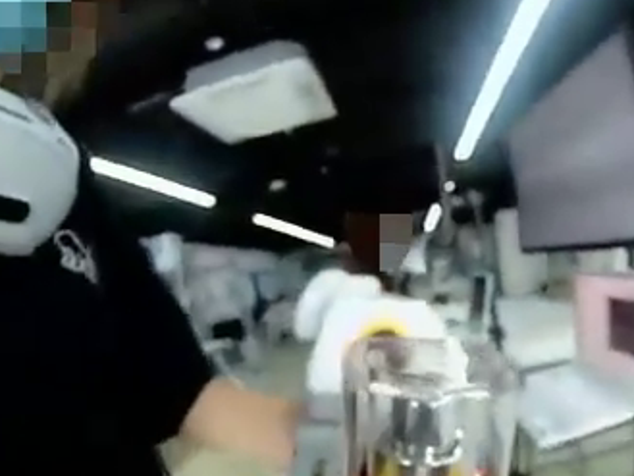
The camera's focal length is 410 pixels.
Input: depth check: point x=266, y=313 vs point x=392, y=105, which is farther
Output: Point x=266, y=313
Input: Quick check: how far is point x=207, y=212 from point x=390, y=105?
Output: 3.30 m
Input: distance point x=397, y=27 and point x=176, y=153
Output: 2.59 m
Input: Tell me how far into the scene point x=207, y=212 sits, measured from the camera.
Output: 5.88 m
Input: i need the depth for point x=397, y=27
Output: 2.54 m
Input: Please report the distance between the lens and point x=176, y=153.
Output: 4.12 m
Input: In this picture, how far from the camera is point x=390, y=105?
Output: 3.60 m
